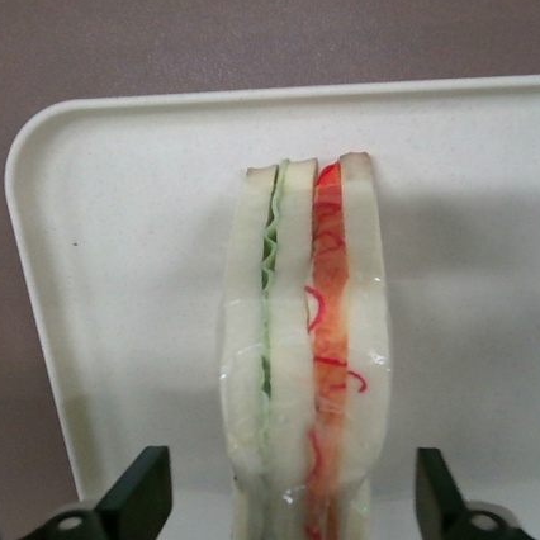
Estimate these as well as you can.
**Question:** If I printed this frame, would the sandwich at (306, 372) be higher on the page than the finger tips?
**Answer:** yes

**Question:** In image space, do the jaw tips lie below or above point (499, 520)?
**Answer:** above

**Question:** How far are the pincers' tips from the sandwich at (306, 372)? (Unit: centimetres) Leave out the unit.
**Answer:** 4.1

